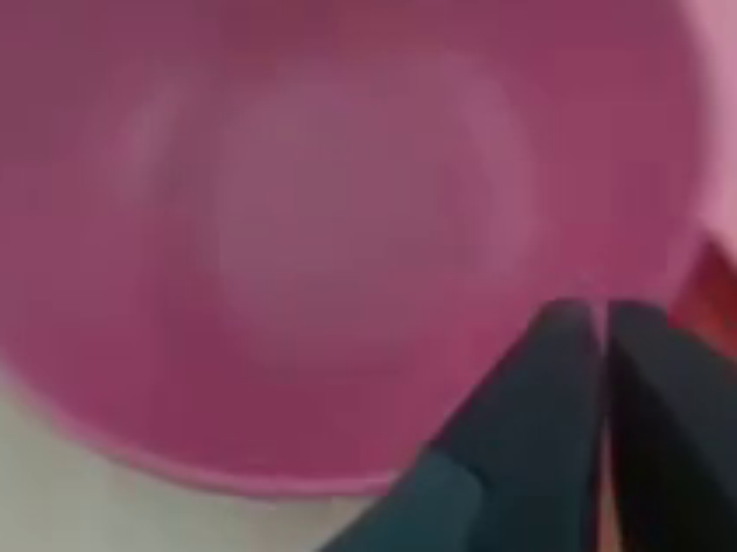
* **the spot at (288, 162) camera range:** 27.3 centimetres
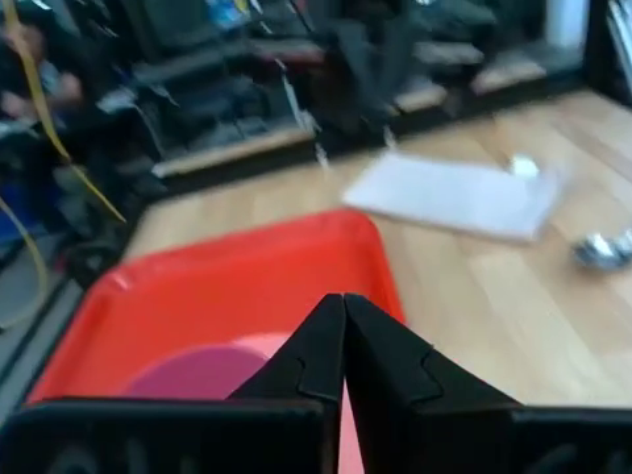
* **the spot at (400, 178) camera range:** 57.5 centimetres
